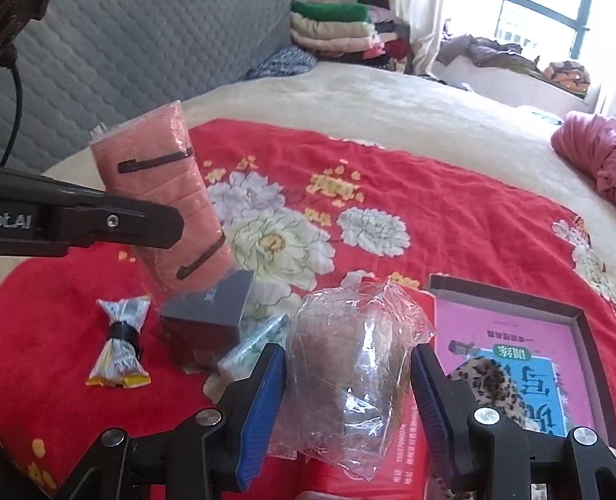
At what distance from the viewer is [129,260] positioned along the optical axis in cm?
39.1

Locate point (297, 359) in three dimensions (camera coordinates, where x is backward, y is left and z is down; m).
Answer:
(-0.109, 0.004, 0.036)

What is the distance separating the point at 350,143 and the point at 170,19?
0.741 meters

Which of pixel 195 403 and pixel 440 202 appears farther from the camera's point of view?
pixel 440 202

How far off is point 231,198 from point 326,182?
0.528 feet

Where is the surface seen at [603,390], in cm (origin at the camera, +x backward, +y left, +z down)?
(-23.7, -31.6, 15.3)

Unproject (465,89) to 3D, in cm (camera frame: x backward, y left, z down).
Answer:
(-205.1, -109.3, -118.3)

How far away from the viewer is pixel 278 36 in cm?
147.7

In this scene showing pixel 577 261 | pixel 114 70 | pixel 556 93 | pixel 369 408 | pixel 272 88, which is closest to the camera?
pixel 369 408

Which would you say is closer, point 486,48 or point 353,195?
point 353,195

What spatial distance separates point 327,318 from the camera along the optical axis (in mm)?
115

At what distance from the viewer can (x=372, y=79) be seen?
53.70 inches

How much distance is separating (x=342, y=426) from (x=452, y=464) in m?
0.034

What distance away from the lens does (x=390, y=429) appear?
0.293 feet

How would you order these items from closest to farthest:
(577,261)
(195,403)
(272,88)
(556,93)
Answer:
1. (195,403)
2. (577,261)
3. (272,88)
4. (556,93)

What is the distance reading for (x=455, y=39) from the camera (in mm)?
2187

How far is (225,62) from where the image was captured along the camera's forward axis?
1140 millimetres

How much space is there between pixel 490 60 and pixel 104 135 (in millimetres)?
2967

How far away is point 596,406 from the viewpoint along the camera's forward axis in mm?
237

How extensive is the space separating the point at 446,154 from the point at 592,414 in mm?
643

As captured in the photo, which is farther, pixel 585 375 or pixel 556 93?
pixel 556 93

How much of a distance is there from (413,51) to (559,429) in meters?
2.588

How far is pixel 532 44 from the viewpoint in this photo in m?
2.388
